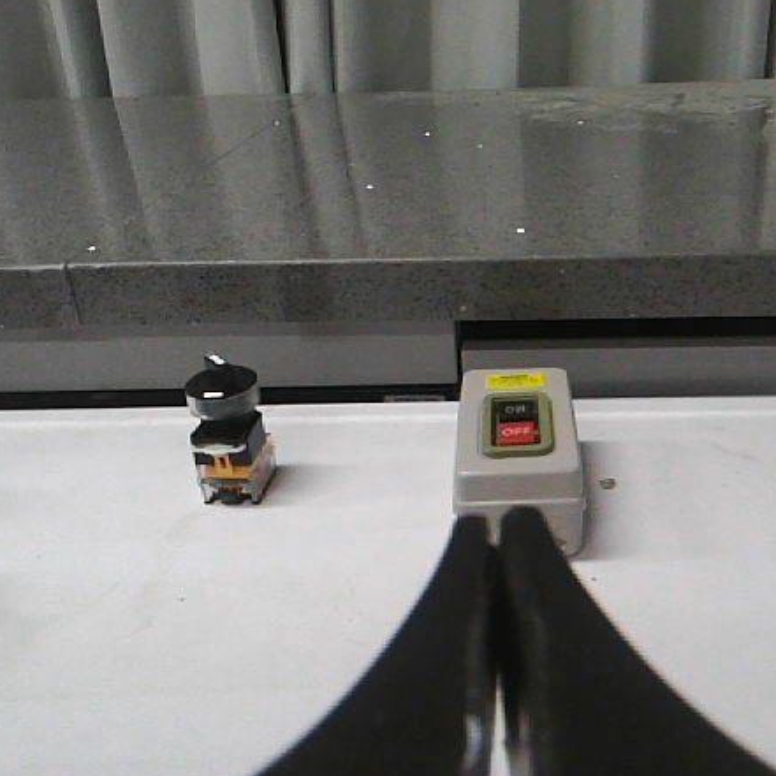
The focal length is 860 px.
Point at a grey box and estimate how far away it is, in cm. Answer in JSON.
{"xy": [521, 463], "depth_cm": 38.4}
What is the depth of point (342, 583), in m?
0.391
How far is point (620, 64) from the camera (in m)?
1.076
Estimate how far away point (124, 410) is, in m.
0.539
